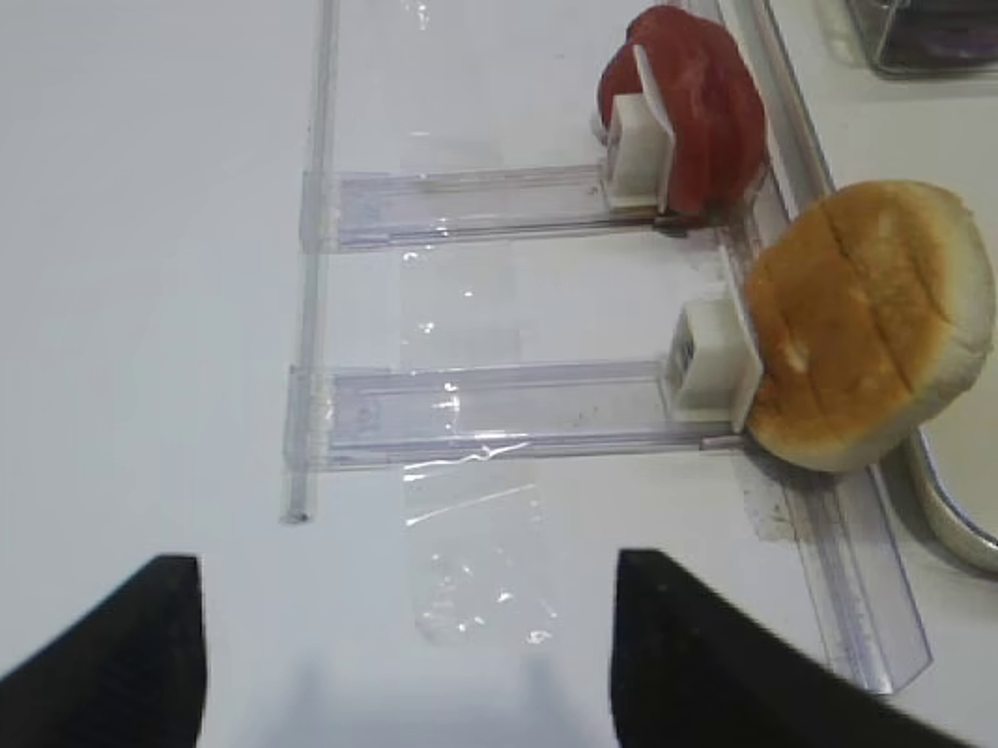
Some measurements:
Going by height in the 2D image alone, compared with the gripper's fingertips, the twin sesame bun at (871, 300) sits higher.
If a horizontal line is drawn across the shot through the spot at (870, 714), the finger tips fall above it.
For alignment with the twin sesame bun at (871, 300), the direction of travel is right.
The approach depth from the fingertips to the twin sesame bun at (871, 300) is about 0.136 m.
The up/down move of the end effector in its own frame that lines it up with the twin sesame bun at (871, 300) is 0.007 m up.
